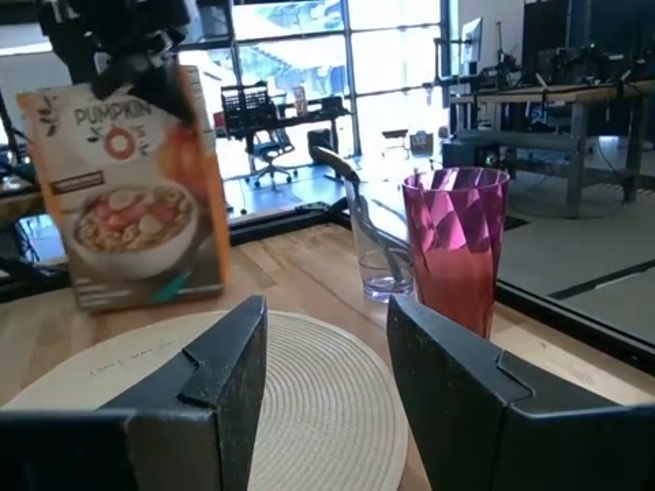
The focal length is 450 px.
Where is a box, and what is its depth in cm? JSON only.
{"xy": [126, 162], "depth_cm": 51.9}
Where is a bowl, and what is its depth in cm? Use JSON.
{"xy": [131, 265], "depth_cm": 56.1}
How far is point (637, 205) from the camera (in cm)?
308.7
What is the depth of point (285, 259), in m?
0.688
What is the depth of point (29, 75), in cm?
384.5
